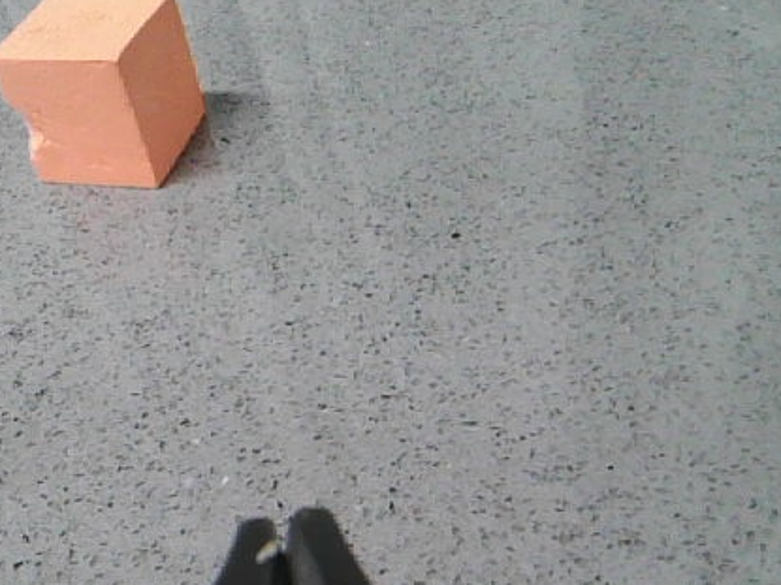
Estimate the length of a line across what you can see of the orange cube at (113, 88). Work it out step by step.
True span ≈ 8.7 cm
Edge pixels: (0, 88), (198, 88)
Apparent span = 198 − 0 = 198 px
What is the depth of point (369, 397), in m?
0.30
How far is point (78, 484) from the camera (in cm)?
29.2
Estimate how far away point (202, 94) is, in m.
0.45
